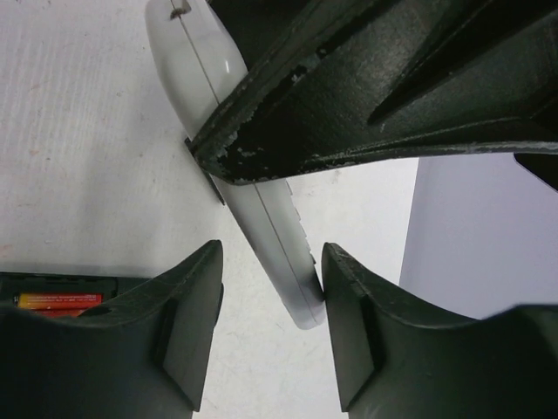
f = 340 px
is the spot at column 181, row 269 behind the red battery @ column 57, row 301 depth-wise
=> Nope
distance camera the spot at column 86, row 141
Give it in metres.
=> 0.205
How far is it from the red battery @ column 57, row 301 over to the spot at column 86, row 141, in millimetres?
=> 94
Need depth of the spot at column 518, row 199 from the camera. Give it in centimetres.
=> 53.1
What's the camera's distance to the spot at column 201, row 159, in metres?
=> 0.067
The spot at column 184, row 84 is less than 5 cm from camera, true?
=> Nope
